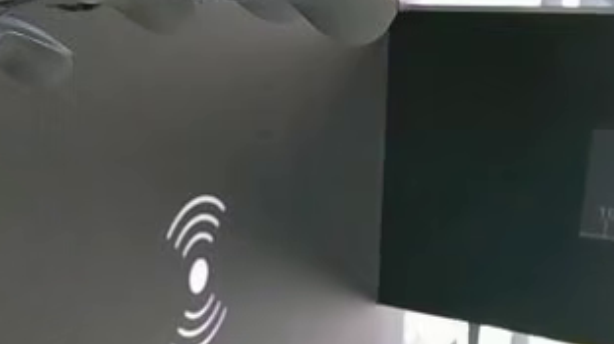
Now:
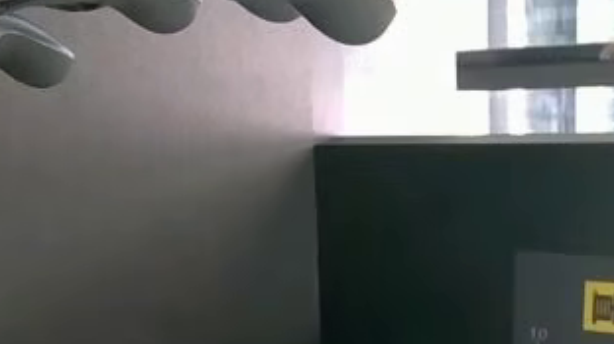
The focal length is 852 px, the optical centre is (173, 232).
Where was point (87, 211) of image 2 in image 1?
[178, 53]
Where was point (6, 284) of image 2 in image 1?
[102, 118]
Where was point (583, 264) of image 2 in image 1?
out of view
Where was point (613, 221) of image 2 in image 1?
out of view
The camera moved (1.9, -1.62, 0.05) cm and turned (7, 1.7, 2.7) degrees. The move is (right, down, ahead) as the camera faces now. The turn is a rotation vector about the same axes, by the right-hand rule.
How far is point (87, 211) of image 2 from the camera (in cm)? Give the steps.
In image 1: (178, 53)
Lens distortion: small
With the camera's turn undone = (178, 53) rotated by (-7, -1.7, -2.7) degrees = (147, 160)
Parallax in x = 147 - 87 = 60 px
Pixels from centre = 147 - 173 = -26 px
Depth = (focal length × move right - pixels from centre × move ahead) / parallax = (852 × 1.9 - (-26) × 0.05) / 60 = (1618.8 - (-1.3)) / 60 = 1620.1 / 60 = 27.0 cm
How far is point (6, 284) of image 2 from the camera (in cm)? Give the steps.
In image 1: (102, 118)
Lens distortion: small
With the camera's turn undone = (102, 118) rotated by (-7, -1.7, -2.7) degrees = (74, 227)
Parallax in x = 74 - 6 = 68 px
Pixels from centre = 74 - 173 = -99 px
Depth = (focal length × move right - pixels from centre × move ahead) / parallax = (852 × 1.9 - (-99) × 0.05) / 68 = (1618.8 - (-4.95)) / 68 = 1623.75 / 68 = 23.9 cm
